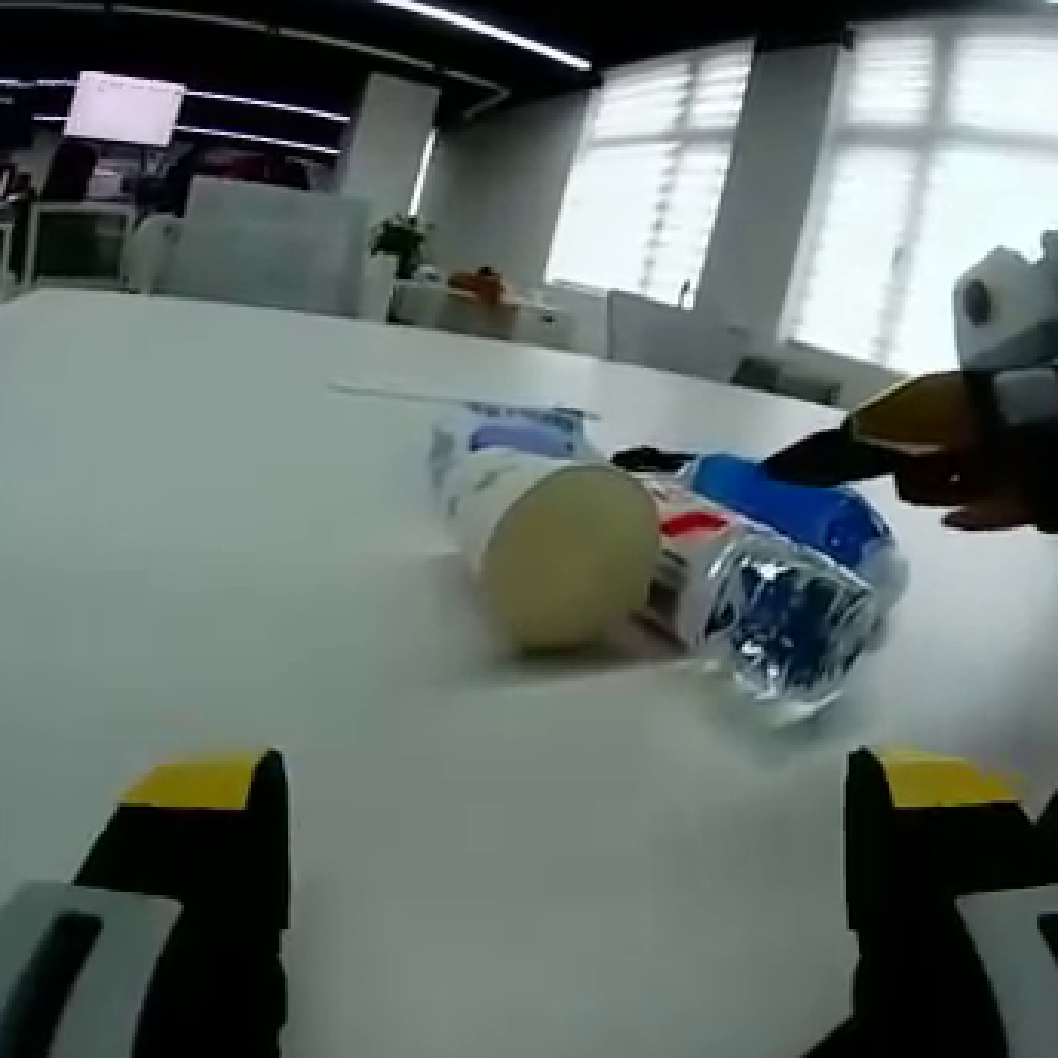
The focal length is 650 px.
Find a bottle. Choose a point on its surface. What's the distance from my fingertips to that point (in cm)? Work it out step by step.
Where the fingertips would meet: pixel (573, 706), depth: about 12.4 cm
Bottle: pixel (740, 596), depth: about 24.5 cm
Forward = object depth - fingertip depth = 24.5 - 12.4 = 12.1 cm
Right of the fingertips: about 6.3 cm
Down from the fingertips: about 0.4 cm
Straight-line distance = sqrt(forward^2 + right^2 + down^2) = sqrt(12.1^2 + 6.3^2 + 0.4^2) = 13.6 cm
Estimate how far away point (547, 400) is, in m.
0.76
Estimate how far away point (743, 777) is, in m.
0.19
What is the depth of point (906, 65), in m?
2.40
